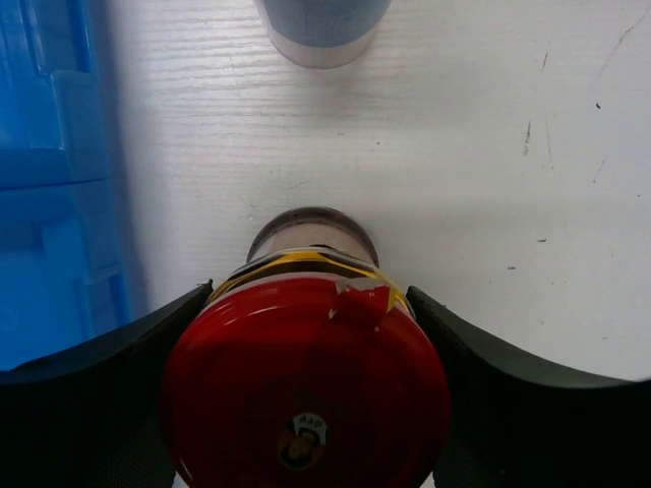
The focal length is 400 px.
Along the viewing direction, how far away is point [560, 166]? About 209 mm.
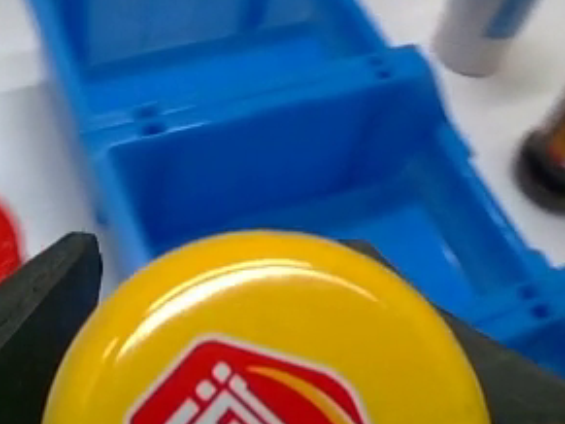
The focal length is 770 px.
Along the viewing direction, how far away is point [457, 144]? About 482 mm.
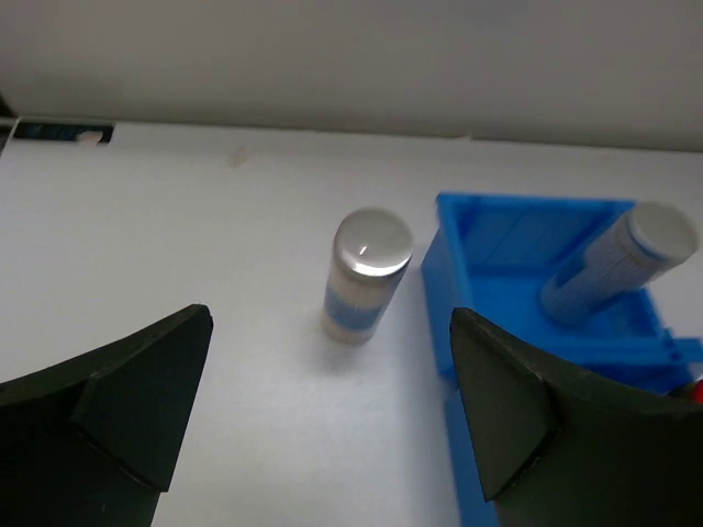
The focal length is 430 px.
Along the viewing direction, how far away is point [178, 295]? About 433 mm.
